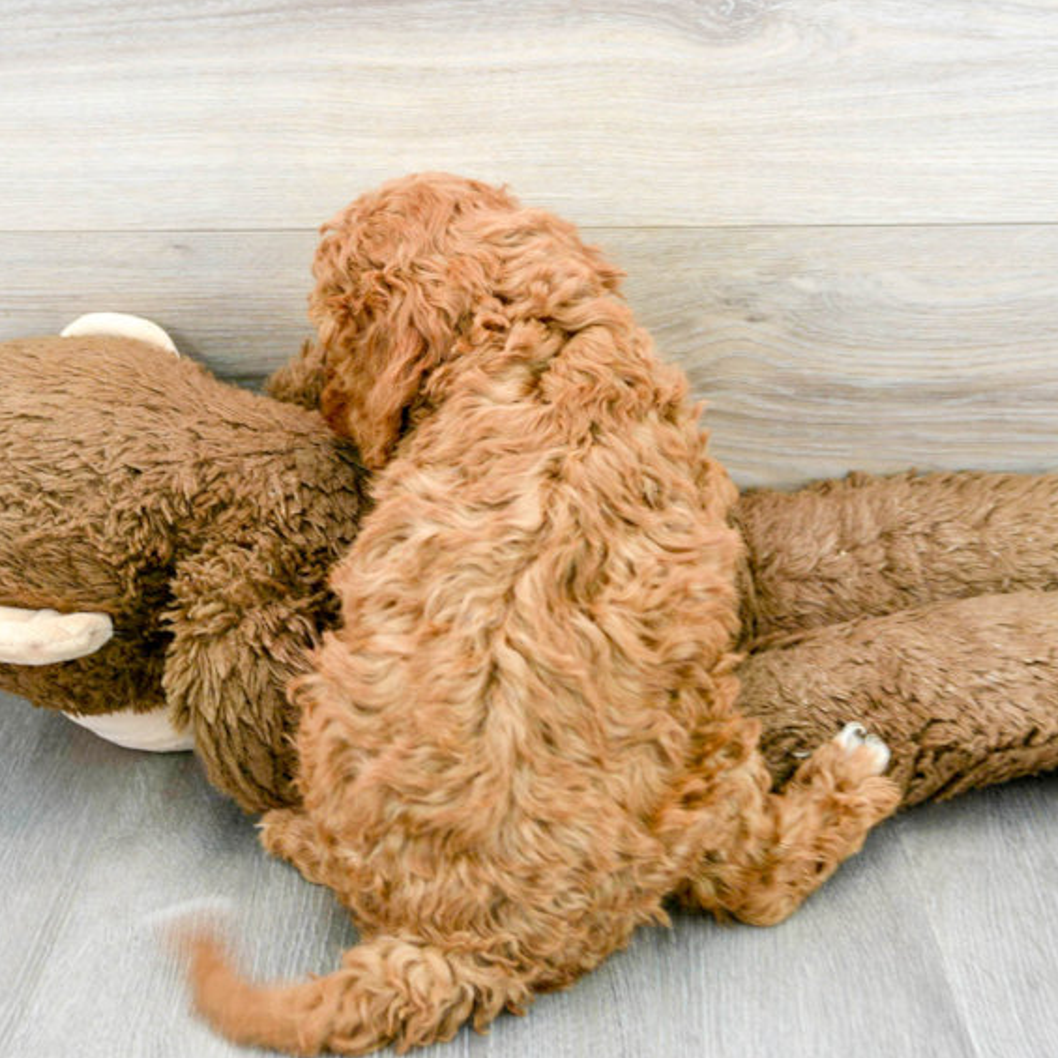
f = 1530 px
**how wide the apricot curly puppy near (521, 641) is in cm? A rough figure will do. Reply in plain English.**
Roughly 20 centimeters.

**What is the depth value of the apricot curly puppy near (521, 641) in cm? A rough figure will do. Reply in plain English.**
Around 52 centimeters.

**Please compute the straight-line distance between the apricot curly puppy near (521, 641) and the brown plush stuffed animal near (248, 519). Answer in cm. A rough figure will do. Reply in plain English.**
roughly 14 centimeters

